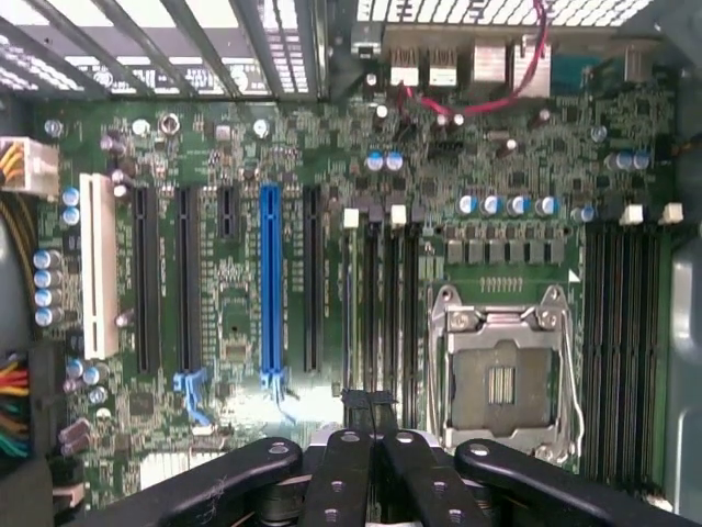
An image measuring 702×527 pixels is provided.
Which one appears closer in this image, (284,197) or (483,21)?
(483,21)

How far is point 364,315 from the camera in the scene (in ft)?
0.724

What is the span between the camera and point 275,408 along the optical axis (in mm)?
222

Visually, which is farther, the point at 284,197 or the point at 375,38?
the point at 284,197

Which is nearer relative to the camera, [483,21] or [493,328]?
[483,21]

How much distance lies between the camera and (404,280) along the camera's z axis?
8.69 inches

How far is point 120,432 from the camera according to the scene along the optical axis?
0.722ft

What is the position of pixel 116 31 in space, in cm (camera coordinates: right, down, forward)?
(-8.1, -8.2, 14.8)

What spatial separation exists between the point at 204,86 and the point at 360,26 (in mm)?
76

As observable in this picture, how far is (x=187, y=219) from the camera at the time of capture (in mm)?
209

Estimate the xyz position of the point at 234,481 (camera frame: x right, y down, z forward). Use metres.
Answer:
(-0.024, 0.043, 0.087)

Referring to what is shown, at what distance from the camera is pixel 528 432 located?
223mm

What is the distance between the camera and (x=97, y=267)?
20.2cm

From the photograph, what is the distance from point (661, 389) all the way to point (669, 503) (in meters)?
0.056

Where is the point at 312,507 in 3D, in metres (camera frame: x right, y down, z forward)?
(-0.007, 0.042, 0.076)

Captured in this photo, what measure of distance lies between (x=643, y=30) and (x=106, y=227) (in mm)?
259

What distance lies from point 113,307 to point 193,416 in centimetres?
6.6

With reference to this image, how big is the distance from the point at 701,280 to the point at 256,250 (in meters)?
0.227

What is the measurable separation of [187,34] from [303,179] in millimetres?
85

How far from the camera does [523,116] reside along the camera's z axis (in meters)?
0.220

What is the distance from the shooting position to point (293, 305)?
0.723 feet
